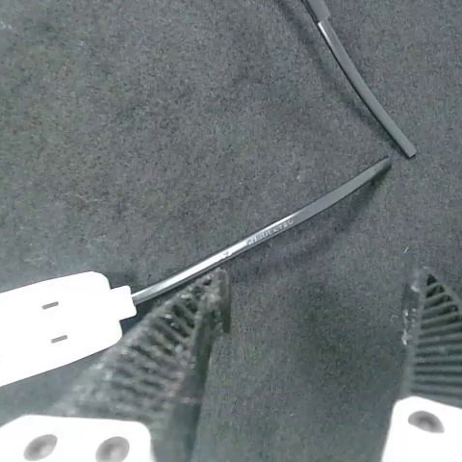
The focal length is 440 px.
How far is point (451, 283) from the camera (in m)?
0.188
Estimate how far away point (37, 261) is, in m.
0.171
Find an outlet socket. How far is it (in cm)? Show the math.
Position in the image: (39, 331)
Opposite edges: (32, 285), (55, 368)
Apparent size = √((55 - 32)² + (368 - 285)²) = 86 px
Actual size ≈ 2.9 cm
Depth = focal length · actual size / apparent size = 440 · 2.9 / 86 = 14.8 cm
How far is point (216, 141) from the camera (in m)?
0.187
